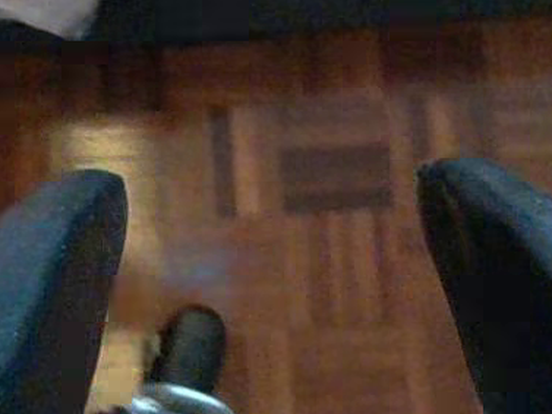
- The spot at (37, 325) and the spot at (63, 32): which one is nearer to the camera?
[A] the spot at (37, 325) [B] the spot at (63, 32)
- A
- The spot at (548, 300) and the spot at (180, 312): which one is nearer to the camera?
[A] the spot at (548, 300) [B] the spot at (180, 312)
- A
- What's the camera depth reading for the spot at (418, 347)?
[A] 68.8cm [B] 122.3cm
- A
